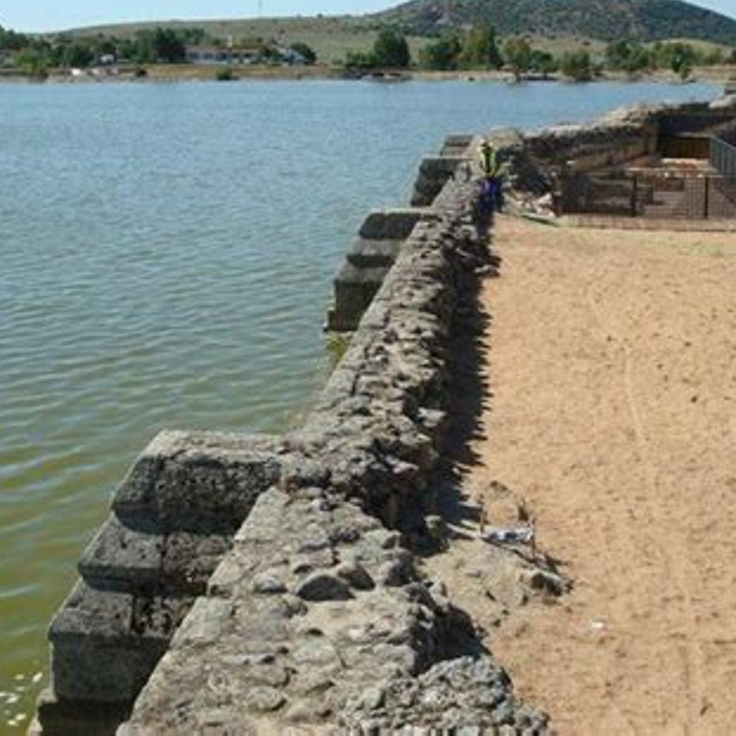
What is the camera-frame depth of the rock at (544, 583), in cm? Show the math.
Edge pixels: (521, 577), (566, 589)
True size across the line of sight ≈ 23.0 cm
Apparent size = √((566 - 521)² + (589 - 577)²) = 47 px
Focal length ≈ 1230 px
Depth = focal length × true size / apparent size = 1230 × 23.0 / 47 = 601.9 cm
